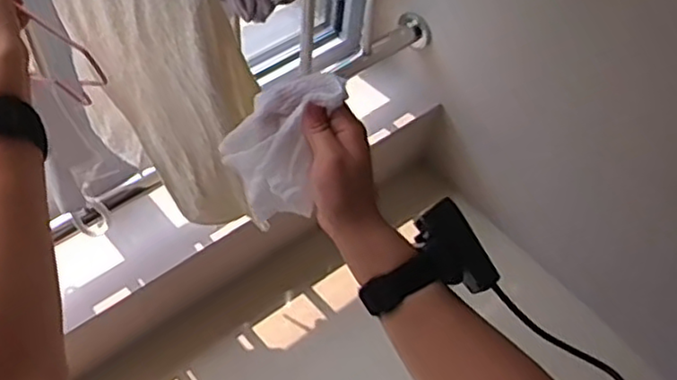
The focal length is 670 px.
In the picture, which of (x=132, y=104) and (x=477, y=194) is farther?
(x=477, y=194)

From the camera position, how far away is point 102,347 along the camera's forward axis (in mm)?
1039

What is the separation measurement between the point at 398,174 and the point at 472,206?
15.8 centimetres

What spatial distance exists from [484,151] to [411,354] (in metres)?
0.74

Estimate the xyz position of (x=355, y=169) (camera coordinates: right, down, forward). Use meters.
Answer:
(0.011, -0.015, 0.497)

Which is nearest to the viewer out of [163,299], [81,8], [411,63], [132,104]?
[81,8]

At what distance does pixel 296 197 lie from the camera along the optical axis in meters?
0.53

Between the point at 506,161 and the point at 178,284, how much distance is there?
22.99 inches

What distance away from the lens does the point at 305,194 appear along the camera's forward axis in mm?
526

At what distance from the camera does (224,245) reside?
111.8 cm

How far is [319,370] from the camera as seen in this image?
1083 millimetres

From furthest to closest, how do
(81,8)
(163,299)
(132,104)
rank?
1. (163,299)
2. (132,104)
3. (81,8)

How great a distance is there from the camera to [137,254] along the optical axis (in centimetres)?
98.8

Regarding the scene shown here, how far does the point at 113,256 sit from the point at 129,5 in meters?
0.45

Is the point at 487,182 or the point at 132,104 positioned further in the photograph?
the point at 487,182

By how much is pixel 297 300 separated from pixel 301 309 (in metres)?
0.02

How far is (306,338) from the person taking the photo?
111.7 cm

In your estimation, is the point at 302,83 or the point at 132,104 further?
the point at 132,104

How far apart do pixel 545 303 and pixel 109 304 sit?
733 millimetres

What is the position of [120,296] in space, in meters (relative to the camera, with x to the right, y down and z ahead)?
(-0.315, 0.154, 0.954)

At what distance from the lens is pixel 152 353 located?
106.9 cm

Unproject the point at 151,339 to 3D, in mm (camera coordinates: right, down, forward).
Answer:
(-301, 241, 1075)

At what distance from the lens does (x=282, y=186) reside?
0.53m
